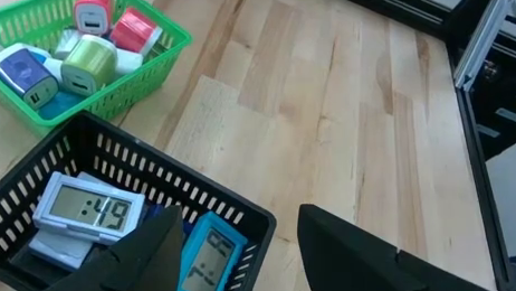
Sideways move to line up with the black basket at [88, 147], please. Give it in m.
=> 0.098 m left to line up with the black basket at [88, 147].
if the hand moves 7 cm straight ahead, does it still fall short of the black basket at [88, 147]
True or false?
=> True.
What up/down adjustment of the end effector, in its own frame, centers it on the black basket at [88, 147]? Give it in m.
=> For the arm to point straight at the black basket at [88, 147], its up/down shift in the gripper's own frame is 0.028 m down.
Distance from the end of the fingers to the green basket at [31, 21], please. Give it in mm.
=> Looks like 279 mm.
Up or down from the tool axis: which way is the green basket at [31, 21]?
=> To aim directly at the green basket at [31, 21], the end effector must shift, in its own frame, up.
